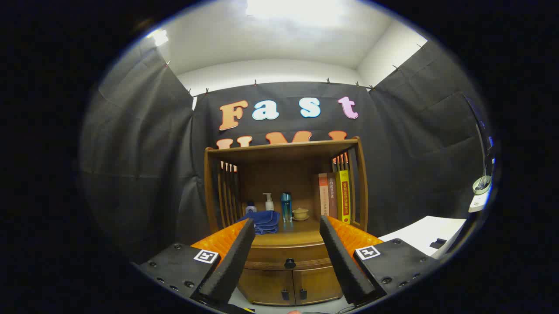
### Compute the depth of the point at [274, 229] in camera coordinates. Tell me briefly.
Looks like 58.7 cm.

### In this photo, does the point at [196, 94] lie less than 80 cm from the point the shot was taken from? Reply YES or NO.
NO.

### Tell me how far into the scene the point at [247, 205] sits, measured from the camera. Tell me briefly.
Around 81.3 cm.

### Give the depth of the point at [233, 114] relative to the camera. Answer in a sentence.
The point at [233, 114] sits about 129.2 cm away.

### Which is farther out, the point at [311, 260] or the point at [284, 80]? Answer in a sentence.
The farther one is the point at [284, 80].

